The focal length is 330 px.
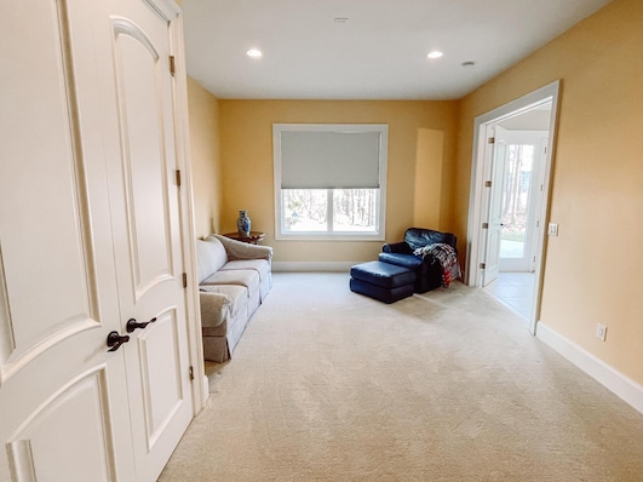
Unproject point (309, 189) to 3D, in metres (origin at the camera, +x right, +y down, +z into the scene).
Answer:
(-0.19, -0.85, 5.42)

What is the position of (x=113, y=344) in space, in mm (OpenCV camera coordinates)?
(-781, 388, 1283)

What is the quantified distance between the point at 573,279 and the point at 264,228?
4160 mm

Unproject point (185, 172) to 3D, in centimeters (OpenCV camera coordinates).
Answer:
(-78, -40, 193)

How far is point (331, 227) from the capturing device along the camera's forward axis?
219 inches

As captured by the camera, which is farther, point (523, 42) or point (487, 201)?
point (487, 201)

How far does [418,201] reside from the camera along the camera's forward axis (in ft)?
17.6

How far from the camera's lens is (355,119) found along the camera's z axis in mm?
5151

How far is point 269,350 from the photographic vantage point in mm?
2979

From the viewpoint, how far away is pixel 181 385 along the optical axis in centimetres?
196

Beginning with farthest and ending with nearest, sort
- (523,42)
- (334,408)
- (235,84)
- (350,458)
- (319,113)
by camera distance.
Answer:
1. (319,113)
2. (235,84)
3. (523,42)
4. (334,408)
5. (350,458)

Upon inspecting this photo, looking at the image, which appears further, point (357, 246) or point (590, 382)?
point (357, 246)

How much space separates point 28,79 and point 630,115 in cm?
316

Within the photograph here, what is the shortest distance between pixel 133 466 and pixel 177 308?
720 millimetres

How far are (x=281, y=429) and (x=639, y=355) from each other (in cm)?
237

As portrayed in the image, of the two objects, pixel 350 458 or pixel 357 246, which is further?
pixel 357 246

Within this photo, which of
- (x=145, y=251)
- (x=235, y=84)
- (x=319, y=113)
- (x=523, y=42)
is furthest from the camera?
(x=319, y=113)

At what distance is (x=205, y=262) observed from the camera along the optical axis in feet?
11.9

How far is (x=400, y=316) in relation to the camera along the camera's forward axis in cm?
370

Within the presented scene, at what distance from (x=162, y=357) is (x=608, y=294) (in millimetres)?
2987

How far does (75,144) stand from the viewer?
111cm

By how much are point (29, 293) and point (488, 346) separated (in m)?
3.21

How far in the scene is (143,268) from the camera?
60.2 inches
